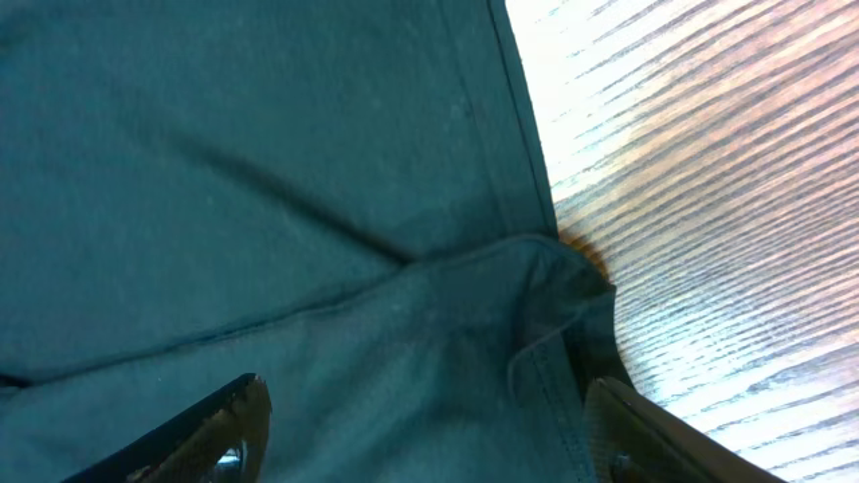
How far do I shift left or right to line up with the garment seen at 278,215, in cm?
=> Left: 7.5 cm.
if the hand moves 20 cm straight ahead, does it still fall short of the garment seen at 278,215
Return a boolean.
=> False
